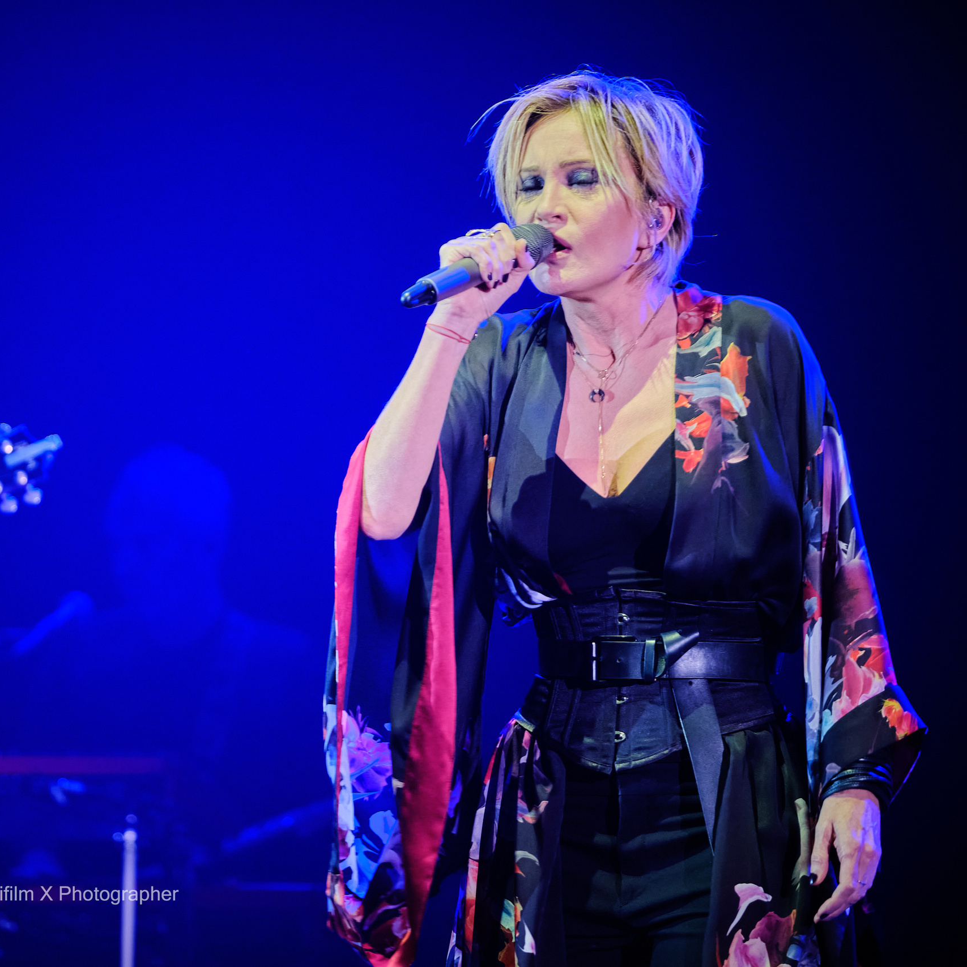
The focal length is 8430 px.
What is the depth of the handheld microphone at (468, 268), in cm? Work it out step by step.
Edges: (400, 297), (553, 237)
Actual size across the line of sight: about 18.0 cm
Size in pixels = sqrt((553 - 400)^2 + (297 - 237)^2) = 164 px
Depth = focal length * actual size / size in pixels = 8430 * 18.0 / 164 = 925.2 cm
